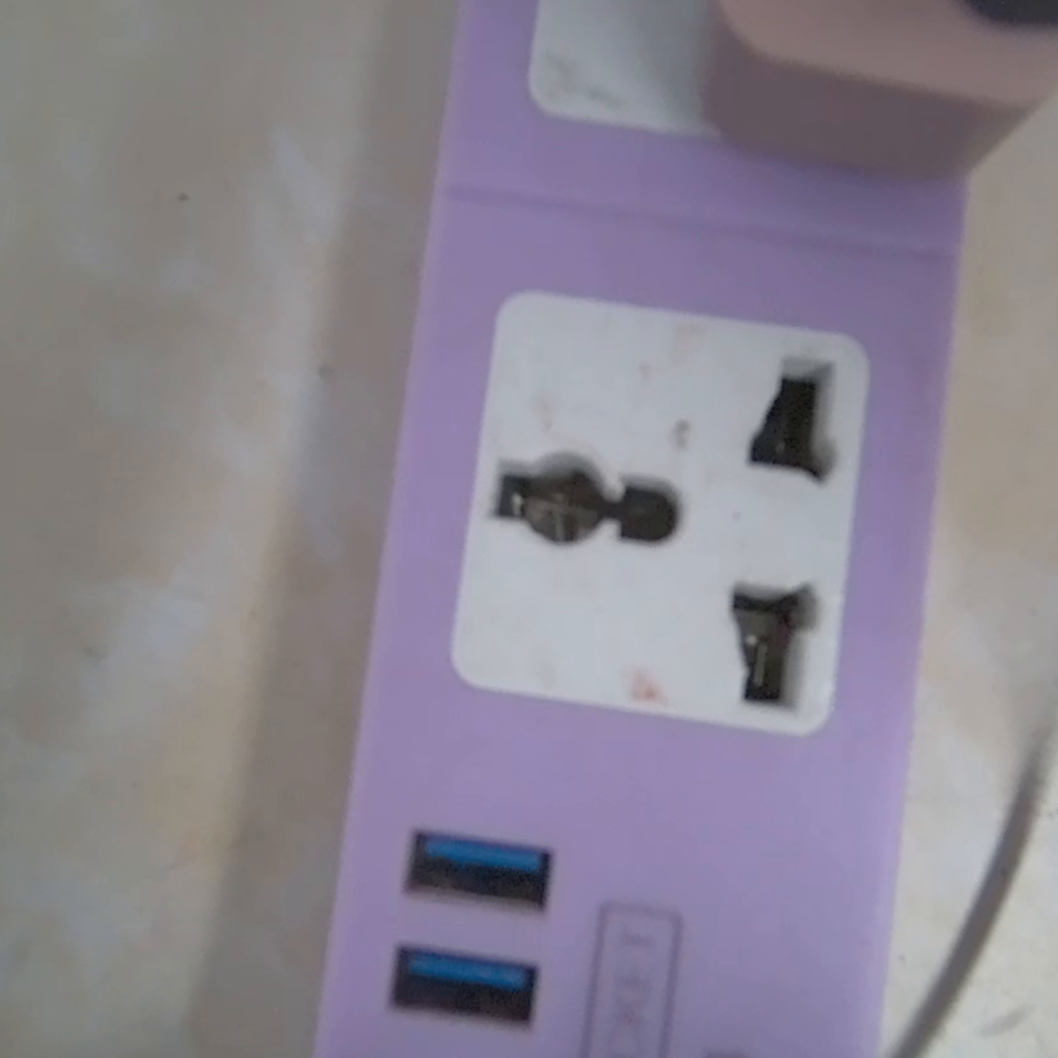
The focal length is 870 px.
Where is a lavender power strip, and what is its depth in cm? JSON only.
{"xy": [642, 755], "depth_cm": 6.8}
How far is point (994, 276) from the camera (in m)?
0.101
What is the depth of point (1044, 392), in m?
0.100
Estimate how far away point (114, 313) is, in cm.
10.1
